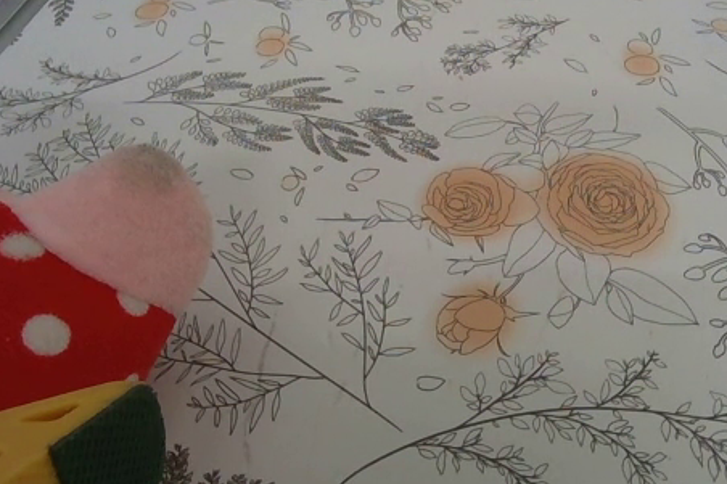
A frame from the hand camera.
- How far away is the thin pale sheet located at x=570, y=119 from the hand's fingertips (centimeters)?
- roughly 14.0 centimeters
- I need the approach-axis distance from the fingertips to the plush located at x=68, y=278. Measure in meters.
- roughly 0.033 meters
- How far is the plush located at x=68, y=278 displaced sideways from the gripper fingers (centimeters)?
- 7.8 centimeters left
